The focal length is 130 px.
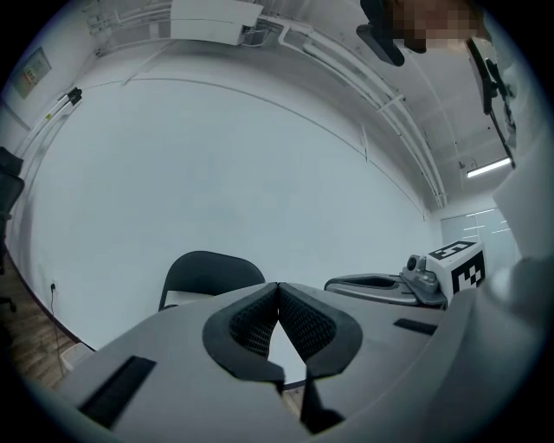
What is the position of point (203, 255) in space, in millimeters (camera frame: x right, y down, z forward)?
(-328, 158, 527)

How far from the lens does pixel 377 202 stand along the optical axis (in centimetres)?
114.3

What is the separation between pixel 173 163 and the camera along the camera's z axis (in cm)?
54.6

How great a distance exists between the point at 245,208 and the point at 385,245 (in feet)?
4.494

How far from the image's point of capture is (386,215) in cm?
118.5

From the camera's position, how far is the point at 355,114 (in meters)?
1.435

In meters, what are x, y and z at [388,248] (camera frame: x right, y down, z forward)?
(1.154, 0.297, 1.107)

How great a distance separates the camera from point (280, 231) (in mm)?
700

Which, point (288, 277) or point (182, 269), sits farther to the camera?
point (288, 277)

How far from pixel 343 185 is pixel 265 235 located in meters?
0.751

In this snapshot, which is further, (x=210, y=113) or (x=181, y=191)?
(x=210, y=113)

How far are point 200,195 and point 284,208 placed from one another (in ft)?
1.467

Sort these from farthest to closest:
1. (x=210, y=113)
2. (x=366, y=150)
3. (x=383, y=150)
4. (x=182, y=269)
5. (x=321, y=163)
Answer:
(x=383, y=150)
(x=366, y=150)
(x=321, y=163)
(x=210, y=113)
(x=182, y=269)

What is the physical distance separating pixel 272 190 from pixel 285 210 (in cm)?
13.5

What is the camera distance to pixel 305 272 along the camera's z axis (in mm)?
716

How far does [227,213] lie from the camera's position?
0.617 meters

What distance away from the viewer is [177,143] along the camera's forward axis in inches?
22.19

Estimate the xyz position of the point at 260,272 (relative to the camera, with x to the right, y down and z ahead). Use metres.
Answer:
(-0.084, 0.253, 0.608)

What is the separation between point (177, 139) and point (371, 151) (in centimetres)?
193.4

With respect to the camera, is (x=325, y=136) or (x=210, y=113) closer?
(x=210, y=113)

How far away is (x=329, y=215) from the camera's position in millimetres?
850

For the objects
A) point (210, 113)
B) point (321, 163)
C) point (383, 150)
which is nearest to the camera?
point (210, 113)

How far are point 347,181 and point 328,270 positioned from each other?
734mm
